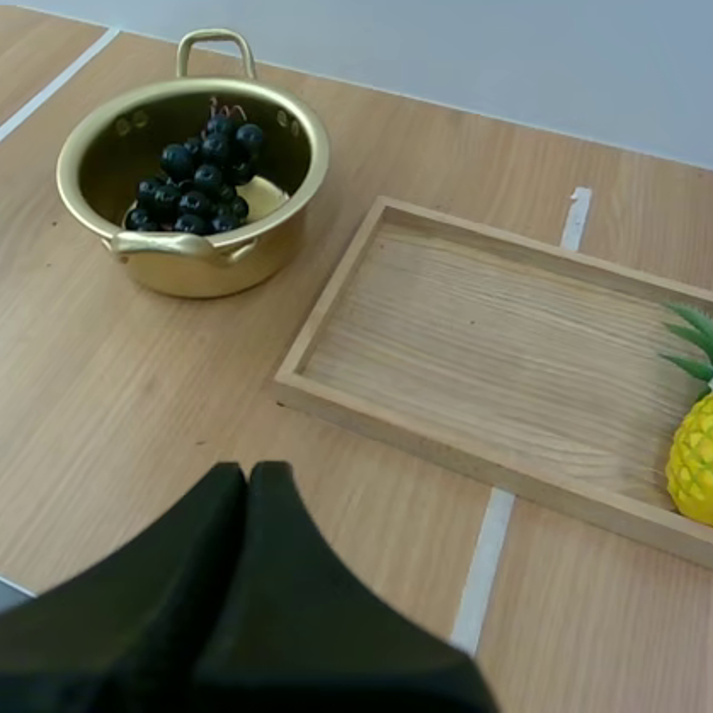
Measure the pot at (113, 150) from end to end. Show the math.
True span ≈ 15.9 cm
Endpoints: (128, 94), (287, 262)
Apparent span = √((287 − 128)² + (262 − 94)²) = 231 px
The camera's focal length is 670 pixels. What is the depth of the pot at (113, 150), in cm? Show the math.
Depth = focal length × true span ÷ apparent span = 670 × 15.9 ÷ 231 = 46.1 cm
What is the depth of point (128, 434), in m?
0.367
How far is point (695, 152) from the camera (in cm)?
49.2
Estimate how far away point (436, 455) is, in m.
0.347
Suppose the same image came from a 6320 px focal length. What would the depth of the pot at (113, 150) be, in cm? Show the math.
Depth = focal length × true span ÷ apparent span = 6320 × 15.9 ÷ 231 = 435.0 cm
